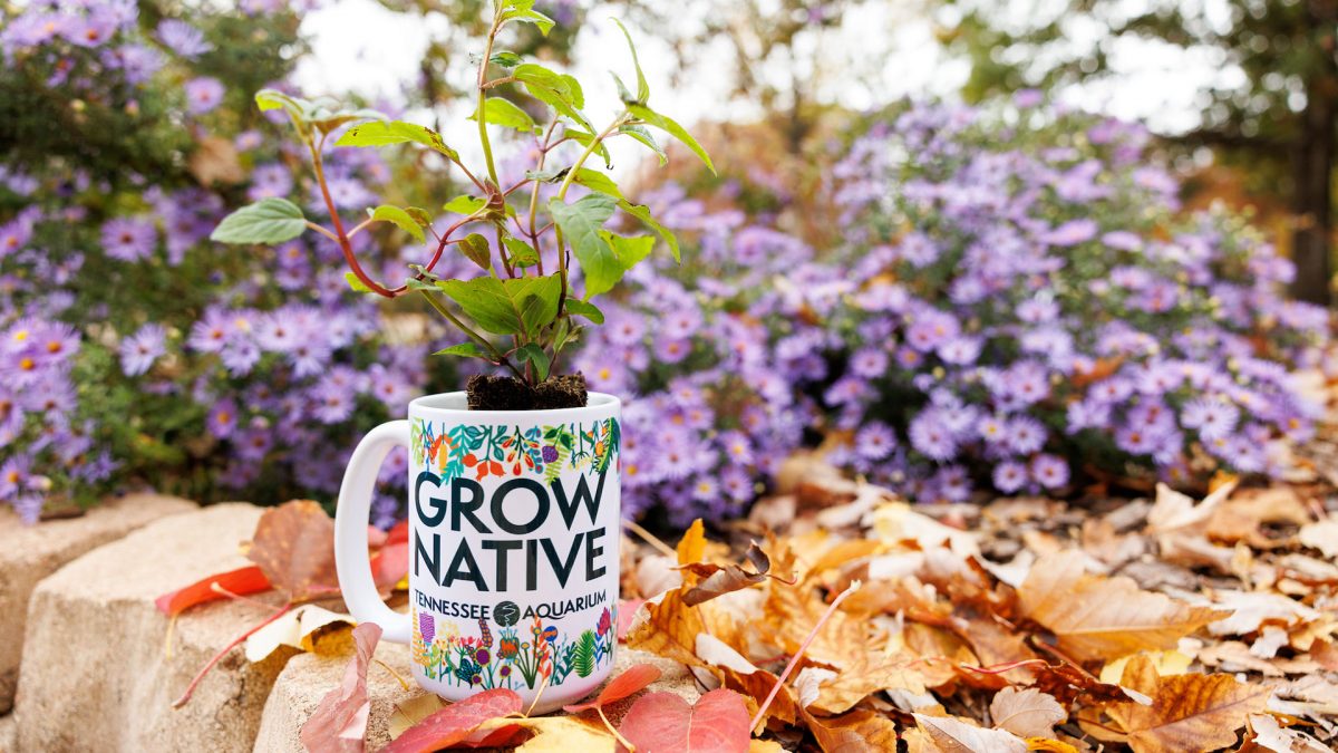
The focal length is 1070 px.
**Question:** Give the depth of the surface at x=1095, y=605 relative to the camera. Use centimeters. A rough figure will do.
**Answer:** 52

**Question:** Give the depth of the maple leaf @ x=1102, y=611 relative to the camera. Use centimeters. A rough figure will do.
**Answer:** 52

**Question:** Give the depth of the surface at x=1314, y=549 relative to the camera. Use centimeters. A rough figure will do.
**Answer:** 68

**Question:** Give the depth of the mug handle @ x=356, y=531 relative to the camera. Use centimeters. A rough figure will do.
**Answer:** 46

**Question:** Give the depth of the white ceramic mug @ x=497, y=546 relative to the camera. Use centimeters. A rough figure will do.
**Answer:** 41

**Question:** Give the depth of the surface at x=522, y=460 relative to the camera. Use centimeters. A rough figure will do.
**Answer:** 41

